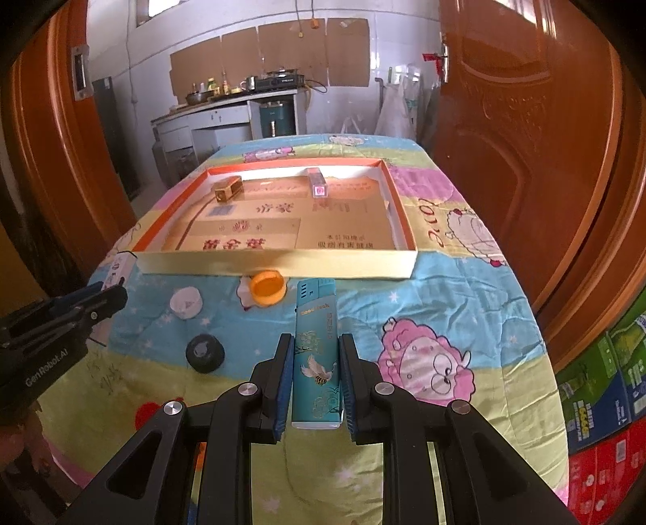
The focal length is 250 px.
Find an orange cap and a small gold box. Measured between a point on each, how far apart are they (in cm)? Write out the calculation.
Orange cap: at (268, 288), depth ≈ 20.9 cm
Small gold box: at (227, 188), depth ≈ 33.5 cm
Difference in the image plane ≈ 16.6 cm
Depth difference = 33.5 - 20.9 = 12.6 cm
Total distance = √(difference in the image plane² + depth difference²) = √(16.6² + 12.6²) = 20.8 cm
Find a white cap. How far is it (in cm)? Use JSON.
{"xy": [186, 302], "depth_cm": 19.9}
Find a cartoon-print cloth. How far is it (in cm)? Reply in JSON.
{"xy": [444, 291], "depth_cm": 20.6}
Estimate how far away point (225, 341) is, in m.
0.183
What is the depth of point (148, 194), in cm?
206.3
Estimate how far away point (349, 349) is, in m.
0.102
